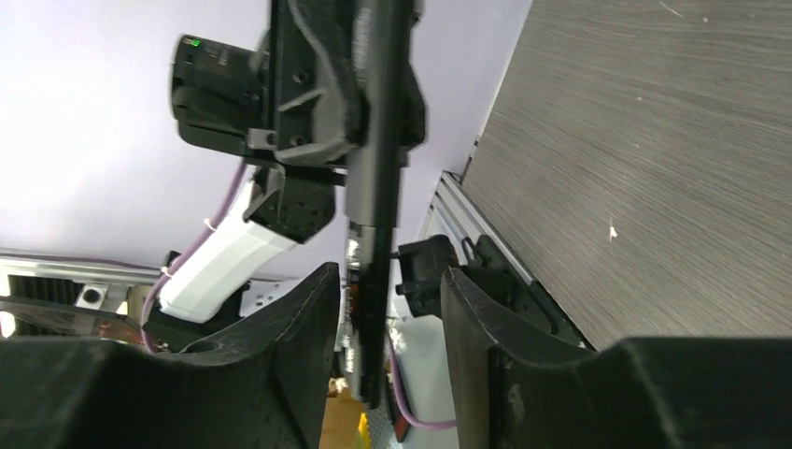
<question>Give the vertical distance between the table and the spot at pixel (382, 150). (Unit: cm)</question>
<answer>Relative to the table, the height of the spot at pixel (382, 150) is 28.3 cm.</answer>
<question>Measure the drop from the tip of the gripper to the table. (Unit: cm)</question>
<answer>The fingertips are 26.7 cm off the table.</answer>
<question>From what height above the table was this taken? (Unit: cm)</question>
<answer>The camera is 31.4 cm above the table.</answer>
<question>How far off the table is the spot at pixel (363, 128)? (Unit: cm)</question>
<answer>Measured up from the table, the spot at pixel (363, 128) is at 28.9 cm.</answer>
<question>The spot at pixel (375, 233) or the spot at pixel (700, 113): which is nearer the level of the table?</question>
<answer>The one that's lower is the spot at pixel (700, 113).</answer>
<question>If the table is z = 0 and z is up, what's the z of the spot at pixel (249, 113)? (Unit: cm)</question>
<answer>Relative to the table, the height of the spot at pixel (249, 113) is 33.2 cm.</answer>
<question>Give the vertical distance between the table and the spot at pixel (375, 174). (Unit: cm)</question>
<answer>Relative to the table, the height of the spot at pixel (375, 174) is 28.4 cm.</answer>
